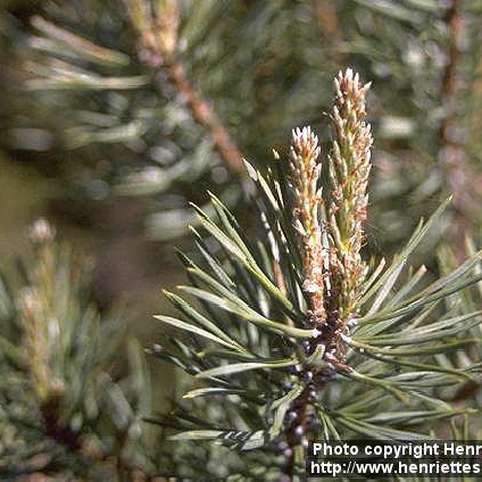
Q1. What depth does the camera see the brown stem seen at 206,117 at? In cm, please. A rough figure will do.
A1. 42

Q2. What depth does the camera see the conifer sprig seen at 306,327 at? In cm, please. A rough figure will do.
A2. 30

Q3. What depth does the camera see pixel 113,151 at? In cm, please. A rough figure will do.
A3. 48

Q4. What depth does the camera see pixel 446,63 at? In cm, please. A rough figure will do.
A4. 42

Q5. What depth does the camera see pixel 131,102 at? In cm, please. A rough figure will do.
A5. 43

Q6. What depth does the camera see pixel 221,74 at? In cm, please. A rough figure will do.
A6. 43

